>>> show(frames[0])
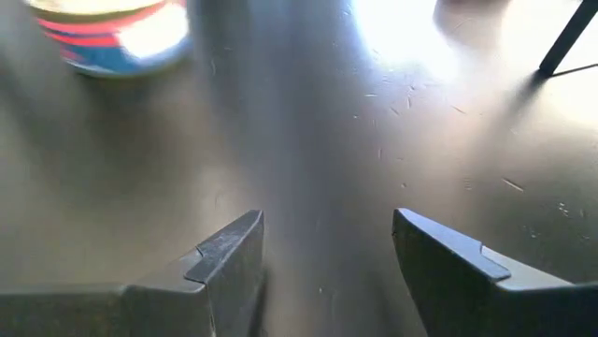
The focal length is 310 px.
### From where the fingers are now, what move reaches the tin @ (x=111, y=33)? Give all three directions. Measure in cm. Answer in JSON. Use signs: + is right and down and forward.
{"right_cm": -12.4, "down_cm": -6.8, "forward_cm": 9.8}

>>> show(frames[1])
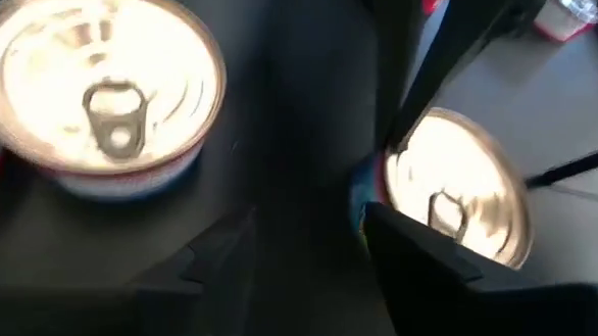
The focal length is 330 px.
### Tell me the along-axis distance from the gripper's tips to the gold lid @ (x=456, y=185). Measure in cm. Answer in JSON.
{"value_cm": 5.1}

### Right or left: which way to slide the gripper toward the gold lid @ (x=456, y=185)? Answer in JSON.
{"value": "right"}

